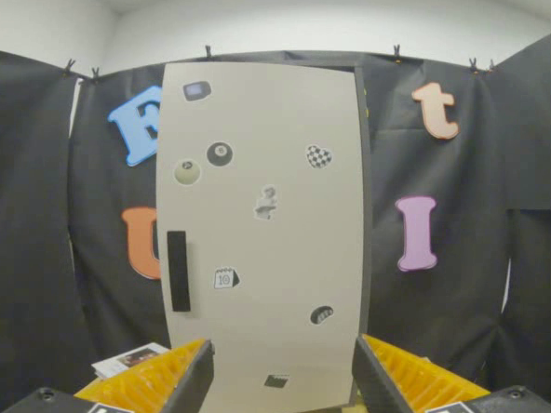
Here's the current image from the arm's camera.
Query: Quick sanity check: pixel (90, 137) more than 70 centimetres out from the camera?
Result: yes
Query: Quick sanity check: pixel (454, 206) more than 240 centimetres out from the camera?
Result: no
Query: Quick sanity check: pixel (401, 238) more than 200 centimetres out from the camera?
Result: no
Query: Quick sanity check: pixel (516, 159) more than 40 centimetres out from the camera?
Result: yes
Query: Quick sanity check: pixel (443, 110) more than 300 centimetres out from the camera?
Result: no
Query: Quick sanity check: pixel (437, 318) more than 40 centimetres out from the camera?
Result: yes
